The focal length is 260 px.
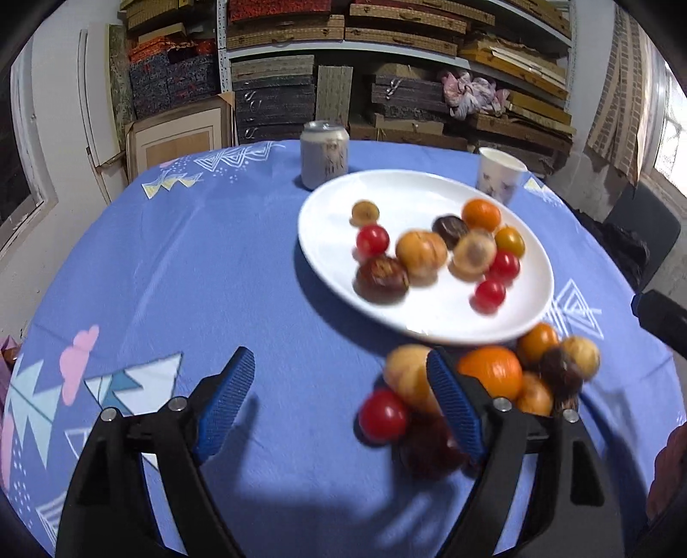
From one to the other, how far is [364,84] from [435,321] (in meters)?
1.328

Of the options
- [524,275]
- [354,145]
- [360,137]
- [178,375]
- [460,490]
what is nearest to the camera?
[460,490]

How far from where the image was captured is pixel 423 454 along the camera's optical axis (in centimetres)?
10.5

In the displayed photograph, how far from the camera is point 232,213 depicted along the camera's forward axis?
301mm

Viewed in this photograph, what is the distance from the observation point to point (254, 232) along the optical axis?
0.896 ft

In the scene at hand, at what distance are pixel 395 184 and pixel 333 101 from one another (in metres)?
1.046

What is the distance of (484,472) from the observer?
0.140 ft

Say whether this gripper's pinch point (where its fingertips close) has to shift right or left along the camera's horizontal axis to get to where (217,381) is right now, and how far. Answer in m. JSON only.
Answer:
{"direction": "left", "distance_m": 0.045}

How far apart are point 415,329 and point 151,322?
212 mm

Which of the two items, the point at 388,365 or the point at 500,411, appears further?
the point at 388,365

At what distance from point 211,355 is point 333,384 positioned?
0.297 feet

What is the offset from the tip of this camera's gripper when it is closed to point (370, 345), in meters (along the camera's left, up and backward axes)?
(-0.022, -0.010, -0.052)

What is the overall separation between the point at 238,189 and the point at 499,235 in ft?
1.116

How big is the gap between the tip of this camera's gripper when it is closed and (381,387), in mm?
53

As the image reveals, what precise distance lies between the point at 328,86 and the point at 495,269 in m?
1.208

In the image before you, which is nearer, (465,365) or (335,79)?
(465,365)

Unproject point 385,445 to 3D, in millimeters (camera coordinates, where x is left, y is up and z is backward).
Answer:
(-28, -97, -133)

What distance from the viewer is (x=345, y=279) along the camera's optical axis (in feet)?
0.687

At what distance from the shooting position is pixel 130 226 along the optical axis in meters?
0.285

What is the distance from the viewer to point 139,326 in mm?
182

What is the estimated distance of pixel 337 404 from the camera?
0.500ft

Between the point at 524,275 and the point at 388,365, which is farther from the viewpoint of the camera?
the point at 524,275

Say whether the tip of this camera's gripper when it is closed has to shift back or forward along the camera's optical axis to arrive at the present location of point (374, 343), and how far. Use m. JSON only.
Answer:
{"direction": "forward", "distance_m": 0.053}

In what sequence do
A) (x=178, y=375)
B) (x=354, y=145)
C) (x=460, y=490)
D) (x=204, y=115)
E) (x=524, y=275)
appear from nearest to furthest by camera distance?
(x=460, y=490)
(x=178, y=375)
(x=524, y=275)
(x=354, y=145)
(x=204, y=115)

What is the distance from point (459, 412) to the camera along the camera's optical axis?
71 millimetres

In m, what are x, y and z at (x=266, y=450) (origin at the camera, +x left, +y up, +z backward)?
(0.043, -0.099, -0.129)

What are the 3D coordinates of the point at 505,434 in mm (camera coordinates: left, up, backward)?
(-45, -41, -53)
